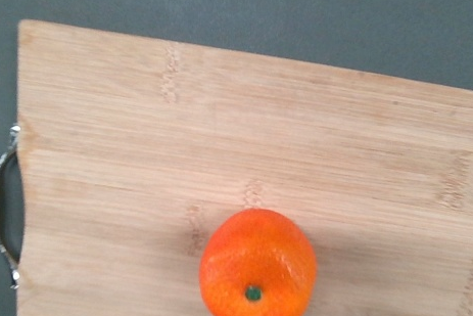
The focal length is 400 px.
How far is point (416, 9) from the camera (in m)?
0.235
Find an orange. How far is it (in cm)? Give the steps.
Location: (257, 263)
Edge pixels: (203, 257), (312, 287)
Size in the image = √((312 - 203)² + (287 - 257)²) = 113 px
Real size ≈ 6.1 cm
Distance = focal length · real size / size in the image = 400 · 6.1 / 113 = 21.6 cm
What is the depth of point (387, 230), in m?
0.254
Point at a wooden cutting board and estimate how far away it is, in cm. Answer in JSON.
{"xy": [412, 181], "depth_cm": 24.7}
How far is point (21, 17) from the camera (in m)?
0.239
